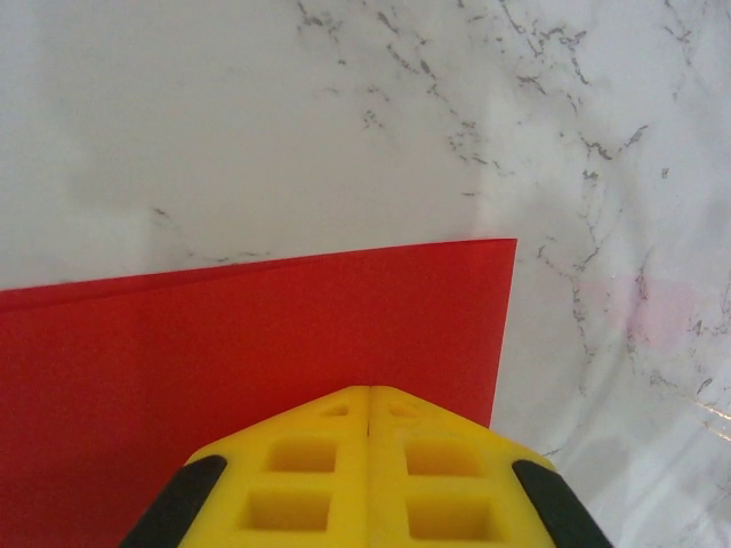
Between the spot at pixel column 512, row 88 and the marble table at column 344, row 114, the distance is 4 centimetres.
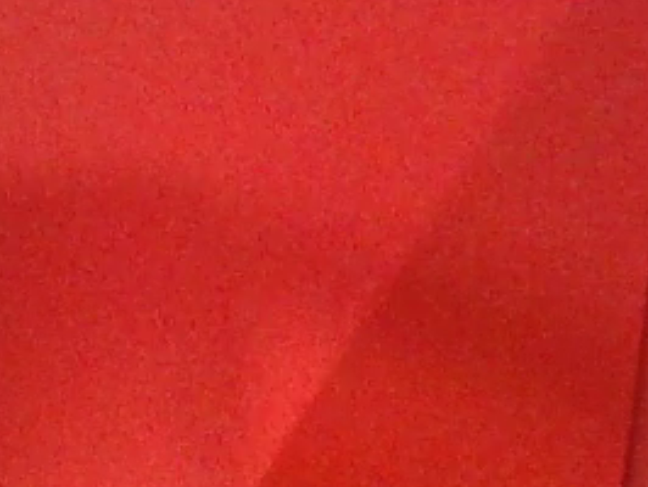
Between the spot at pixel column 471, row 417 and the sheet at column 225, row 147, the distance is 3 centimetres.
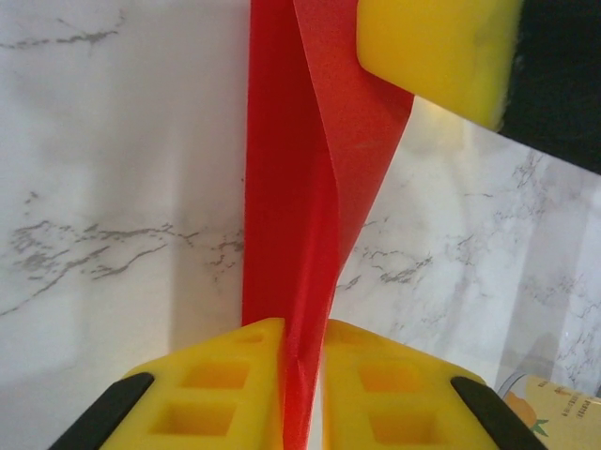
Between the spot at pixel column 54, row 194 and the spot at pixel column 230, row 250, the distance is 4 centimetres.
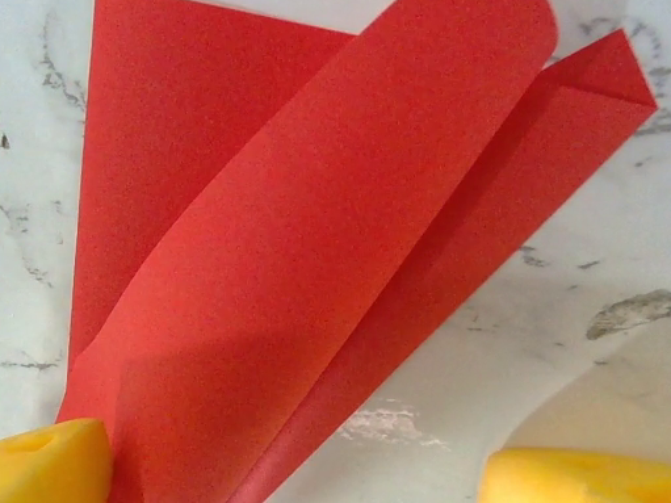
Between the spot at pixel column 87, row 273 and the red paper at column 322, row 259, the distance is 5 centimetres.
